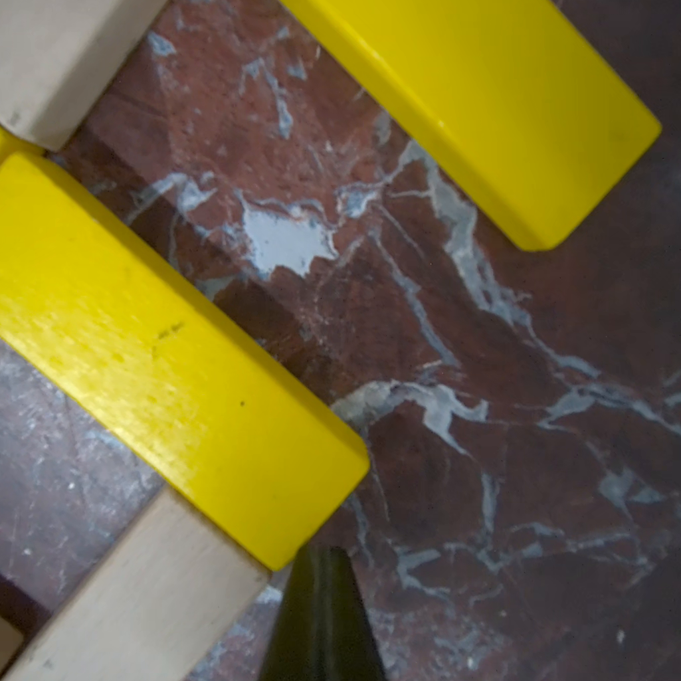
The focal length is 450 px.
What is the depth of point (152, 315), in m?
0.088
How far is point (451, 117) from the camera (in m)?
0.084
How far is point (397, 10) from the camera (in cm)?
8.2
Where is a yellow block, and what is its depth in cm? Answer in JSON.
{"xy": [42, 263], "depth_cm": 8.7}
